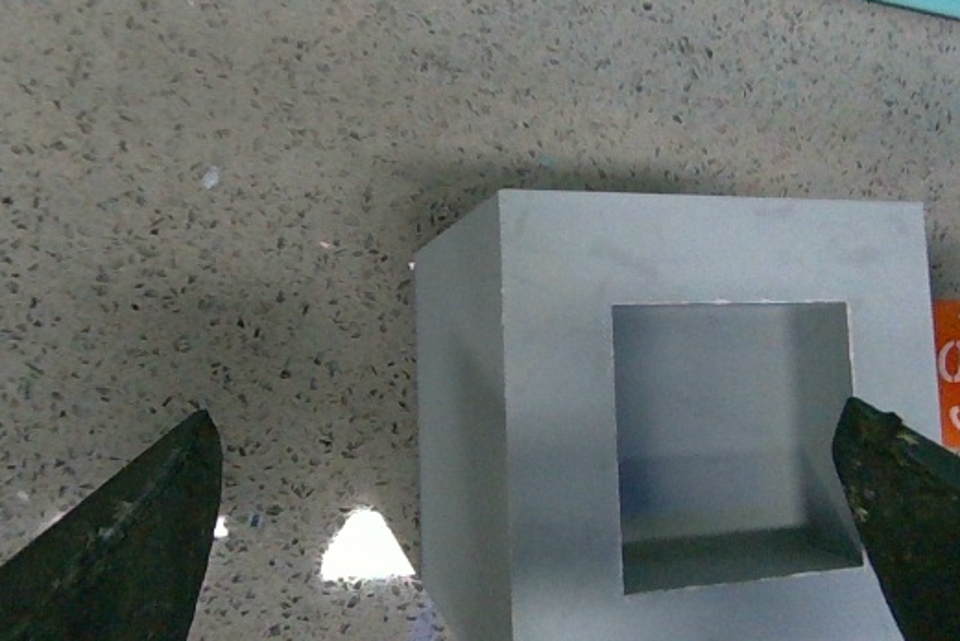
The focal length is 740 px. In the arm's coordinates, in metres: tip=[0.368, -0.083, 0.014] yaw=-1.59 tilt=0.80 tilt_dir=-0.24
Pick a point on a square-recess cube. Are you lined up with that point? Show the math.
Square-recess cube: at (641, 361)
Spot straight below the gripper: (475, 440)
Error right in the picture ~ 0.035 m
Error up in the picture ~ 0.017 m
Picture right, in the arm's axes = (cos(yaw), sin(yaw)) = (cos(-1.59), sin(-1.59)) = (-0.019, -1.000)
Picture up, in the arm's axes = (-sin(yaw), cos(yaw)) = (1.000, -0.019)
Move = error right * picture right + error up * picture up = 0.035 * (-0.019, -1.000) + 0.017 * (1.000, -0.019) = (0.016, -0.035) m
New position = tip + move = (0.368, -0.083) + (0.016, -0.035) = (0.384, -0.118) m
Length of the move = sqrt(0.016**2 + (-0.035)**2) = 0.038 m
Lined up (within 0.02 m)? 0.038 >= 0.02, so no
